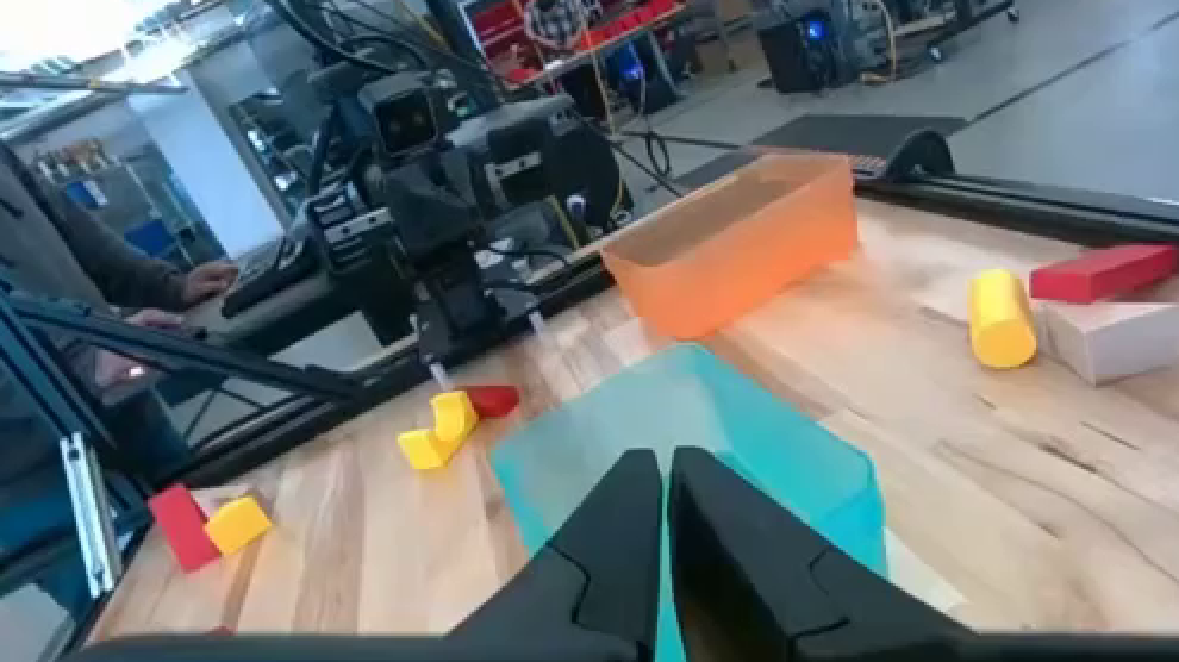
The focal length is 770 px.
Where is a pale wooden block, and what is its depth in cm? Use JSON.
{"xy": [1118, 341], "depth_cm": 35.0}
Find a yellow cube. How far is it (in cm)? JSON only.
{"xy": [239, 522], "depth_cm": 59.8}
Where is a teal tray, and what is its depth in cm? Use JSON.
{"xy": [680, 401], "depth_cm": 43.5}
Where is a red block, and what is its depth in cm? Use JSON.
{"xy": [1108, 272], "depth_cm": 37.5}
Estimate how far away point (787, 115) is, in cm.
477.5
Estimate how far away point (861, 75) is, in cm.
507.9
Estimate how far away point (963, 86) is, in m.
4.16
